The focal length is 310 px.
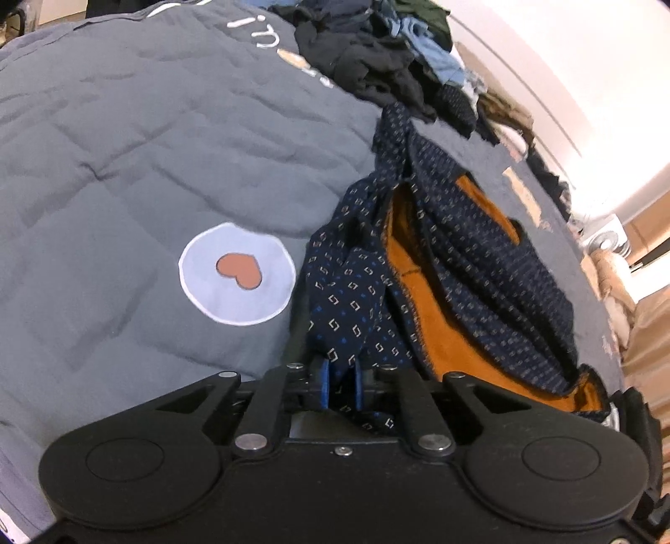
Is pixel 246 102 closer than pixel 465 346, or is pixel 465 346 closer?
pixel 465 346

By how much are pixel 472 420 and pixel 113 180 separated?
21.5 centimetres

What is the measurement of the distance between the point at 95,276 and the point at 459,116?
0.781 m

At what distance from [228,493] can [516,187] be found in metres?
0.966

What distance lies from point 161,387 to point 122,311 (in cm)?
4.1

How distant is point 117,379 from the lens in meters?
0.108

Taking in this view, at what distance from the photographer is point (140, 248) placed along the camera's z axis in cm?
14.3

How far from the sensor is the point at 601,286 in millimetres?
1303

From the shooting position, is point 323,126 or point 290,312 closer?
point 290,312

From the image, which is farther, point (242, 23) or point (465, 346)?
point (242, 23)

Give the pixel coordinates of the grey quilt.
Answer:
[126, 147]

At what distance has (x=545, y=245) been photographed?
26.58 inches

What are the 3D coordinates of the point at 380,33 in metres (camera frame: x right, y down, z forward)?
(0.080, -0.543, 0.540)

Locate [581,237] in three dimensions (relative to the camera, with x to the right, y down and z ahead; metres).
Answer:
(1.504, -0.249, 1.557)

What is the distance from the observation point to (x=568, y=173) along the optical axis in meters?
1.496

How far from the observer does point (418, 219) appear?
238mm

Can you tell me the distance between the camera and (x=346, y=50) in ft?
1.290

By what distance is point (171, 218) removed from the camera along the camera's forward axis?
163mm

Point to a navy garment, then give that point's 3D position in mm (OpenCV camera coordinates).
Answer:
(482, 260), at (140, -17, 296)
